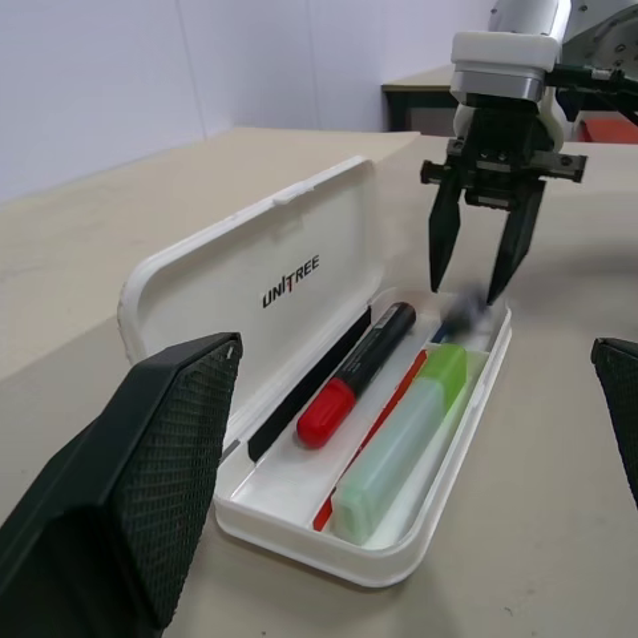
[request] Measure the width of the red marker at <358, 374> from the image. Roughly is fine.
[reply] 0.02 m
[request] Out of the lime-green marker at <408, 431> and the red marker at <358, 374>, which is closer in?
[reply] the lime-green marker
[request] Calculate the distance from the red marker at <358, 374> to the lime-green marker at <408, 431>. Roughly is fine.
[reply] 0.05 m
